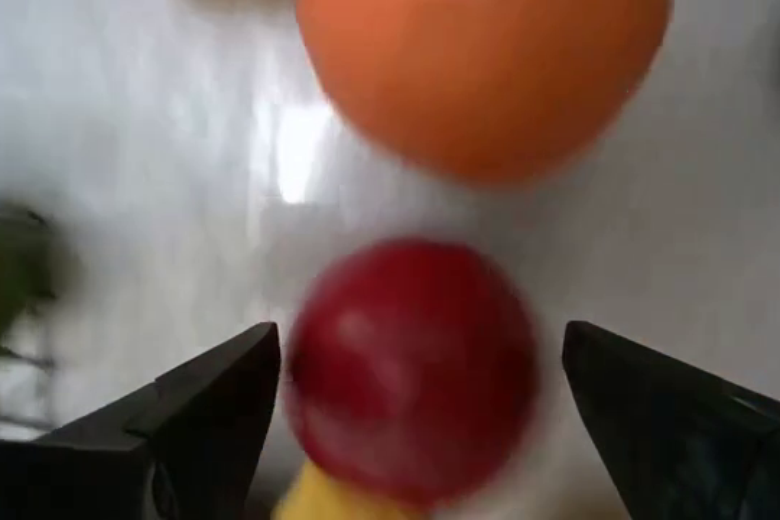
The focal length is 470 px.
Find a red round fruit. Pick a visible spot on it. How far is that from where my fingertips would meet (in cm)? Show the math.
Where the fingertips would meet: at (422, 346), depth: about 11.0 cm
Red round fruit: at (409, 367), depth: about 10.3 cm
Forward = object depth - fingertip depth = 10.3 - 11.0 = -0.7 cm
Right of the fingertips: about -0.3 cm
Down from the fingertips: about 0.4 cm
Straight-line distance = sqrt(forward^2 + right^2 + down^2) = sqrt((-0.7)^2 + (-0.3)^2 + 0.4^2) = 0.9 cm
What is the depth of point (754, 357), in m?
0.16
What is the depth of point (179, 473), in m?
0.07
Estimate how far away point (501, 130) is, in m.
0.09
